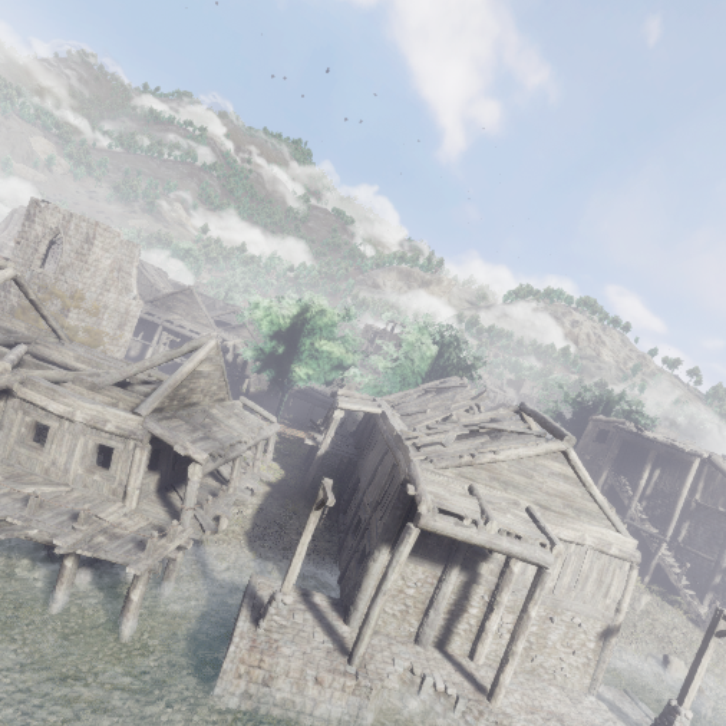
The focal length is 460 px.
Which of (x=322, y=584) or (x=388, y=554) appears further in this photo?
(x=322, y=584)

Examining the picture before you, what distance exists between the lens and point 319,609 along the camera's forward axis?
15.2 m

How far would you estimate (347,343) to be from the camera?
36.9 metres

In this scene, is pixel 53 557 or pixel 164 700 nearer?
pixel 164 700

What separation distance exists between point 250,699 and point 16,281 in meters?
19.7

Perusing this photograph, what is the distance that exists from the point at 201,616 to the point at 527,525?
11171 millimetres

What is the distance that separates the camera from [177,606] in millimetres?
14964

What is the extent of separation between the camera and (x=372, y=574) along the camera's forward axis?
14798 mm

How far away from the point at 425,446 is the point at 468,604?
5.73m

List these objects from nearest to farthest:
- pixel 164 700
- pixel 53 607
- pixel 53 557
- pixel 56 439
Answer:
1. pixel 164 700
2. pixel 53 607
3. pixel 53 557
4. pixel 56 439

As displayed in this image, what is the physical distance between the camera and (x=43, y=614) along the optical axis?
1299cm

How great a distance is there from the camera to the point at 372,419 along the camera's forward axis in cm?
2609

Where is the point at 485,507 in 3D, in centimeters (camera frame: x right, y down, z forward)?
(387, 460, 1398)

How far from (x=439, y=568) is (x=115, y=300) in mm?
29953

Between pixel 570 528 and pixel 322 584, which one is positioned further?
pixel 322 584

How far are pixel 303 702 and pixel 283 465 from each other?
15.8 metres

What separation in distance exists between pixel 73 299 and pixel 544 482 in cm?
3048

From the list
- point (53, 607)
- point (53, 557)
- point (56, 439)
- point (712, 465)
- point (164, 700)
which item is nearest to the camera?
point (164, 700)

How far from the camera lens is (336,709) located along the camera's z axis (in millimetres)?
12150

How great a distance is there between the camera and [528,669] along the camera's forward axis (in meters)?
15.8

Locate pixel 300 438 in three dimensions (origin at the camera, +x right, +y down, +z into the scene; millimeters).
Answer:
(-5017, 6333, 37107)

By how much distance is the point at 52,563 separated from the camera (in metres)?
14.9

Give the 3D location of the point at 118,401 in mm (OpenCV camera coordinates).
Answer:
(-9641, 1621, 18411)
